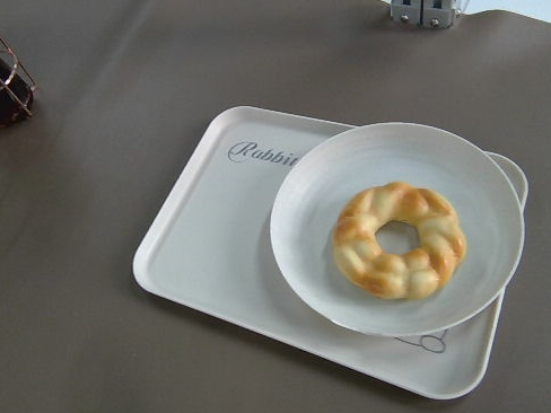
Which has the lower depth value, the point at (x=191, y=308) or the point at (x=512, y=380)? point at (x=512, y=380)
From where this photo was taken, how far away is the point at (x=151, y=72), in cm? 63.2
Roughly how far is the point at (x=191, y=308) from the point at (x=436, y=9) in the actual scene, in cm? 39.4
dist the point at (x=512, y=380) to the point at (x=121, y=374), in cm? 30.5
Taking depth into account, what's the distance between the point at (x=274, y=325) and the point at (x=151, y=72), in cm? 36.2
